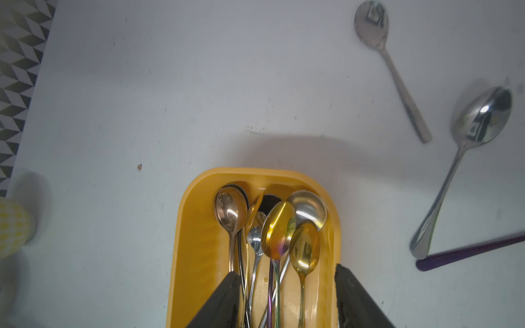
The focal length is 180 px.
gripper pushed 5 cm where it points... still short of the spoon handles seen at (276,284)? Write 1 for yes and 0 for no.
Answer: 1
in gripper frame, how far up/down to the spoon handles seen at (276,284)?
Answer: down: 12.1 cm
